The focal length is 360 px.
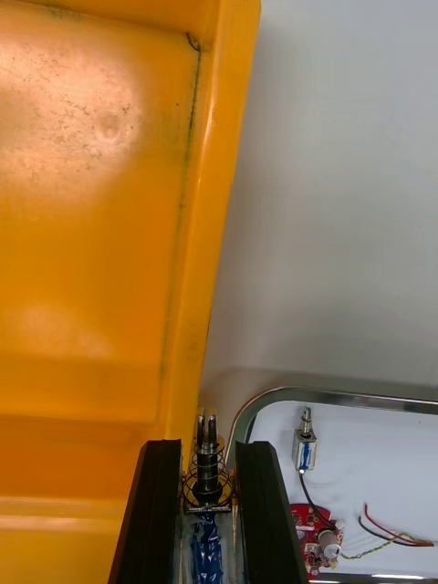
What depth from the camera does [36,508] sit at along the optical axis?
21.8 cm

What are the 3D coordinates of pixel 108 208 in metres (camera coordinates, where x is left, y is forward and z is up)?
(0.065, 0.228, 0.047)

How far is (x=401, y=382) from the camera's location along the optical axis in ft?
0.954

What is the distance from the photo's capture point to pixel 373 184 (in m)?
0.238

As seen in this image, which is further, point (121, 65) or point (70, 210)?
point (70, 210)

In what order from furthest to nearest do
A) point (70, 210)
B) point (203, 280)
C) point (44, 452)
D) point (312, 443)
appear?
point (312, 443) → point (44, 452) → point (70, 210) → point (203, 280)

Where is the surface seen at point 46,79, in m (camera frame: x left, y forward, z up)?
(0.093, 0.202, 0.116)

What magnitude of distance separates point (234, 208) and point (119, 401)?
169mm

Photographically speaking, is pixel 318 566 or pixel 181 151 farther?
pixel 318 566

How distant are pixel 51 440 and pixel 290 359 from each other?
7.38 inches

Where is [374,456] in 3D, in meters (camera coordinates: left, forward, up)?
(-0.144, 0.312, -0.153)

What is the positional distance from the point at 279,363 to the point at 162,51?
222 mm

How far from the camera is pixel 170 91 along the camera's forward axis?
0.683 ft

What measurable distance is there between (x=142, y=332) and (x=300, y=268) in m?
0.121

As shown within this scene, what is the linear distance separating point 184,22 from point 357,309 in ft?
0.705

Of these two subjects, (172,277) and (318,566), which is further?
(318,566)

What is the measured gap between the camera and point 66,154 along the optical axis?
8.47 inches

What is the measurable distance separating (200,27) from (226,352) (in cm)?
20.5

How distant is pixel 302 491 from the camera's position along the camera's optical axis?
318 millimetres

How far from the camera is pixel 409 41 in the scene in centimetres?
21.2

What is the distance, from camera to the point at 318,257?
0.251 meters

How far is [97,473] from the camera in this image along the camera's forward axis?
0.238m

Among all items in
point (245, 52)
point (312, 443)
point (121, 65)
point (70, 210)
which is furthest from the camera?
point (312, 443)
